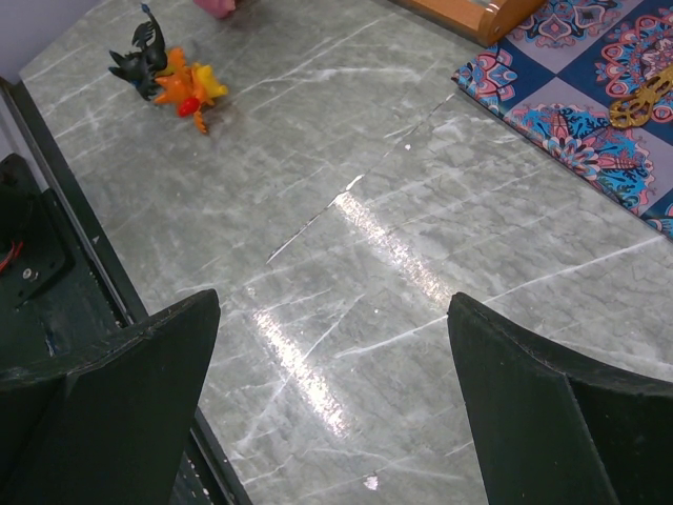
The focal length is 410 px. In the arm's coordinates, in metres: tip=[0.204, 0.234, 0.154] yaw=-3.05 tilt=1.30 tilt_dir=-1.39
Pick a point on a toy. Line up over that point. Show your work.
Toy: pixel (192, 86)
Spot straight below the gripper: (403, 360)
Gap right in the picture ≈ -0.180 m
Gap up in the picture ≈ 0.250 m
Picture right, in the arm's axes = (cos(yaw), sin(yaw)) = (cos(-3.05), sin(-3.05)) = (-0.996, -0.091)
Picture up, in the arm's axes = (-sin(yaw), cos(yaw)) = (0.091, -0.996)
Move = gap right × picture right + gap up × picture up = -0.180 × (-0.996, -0.091) + 0.250 × (0.091, -0.996) = (0.202, -0.233) m
Goal = tip + move = (0.204, 0.234) + (0.202, -0.233) = (0.406, 0.001) m
Length of the move = √(0.202² + (-0.233)²) = 0.308 m
Lined up to begin with (within 0.02 m)? 0.308 ≥ 0.02, so no
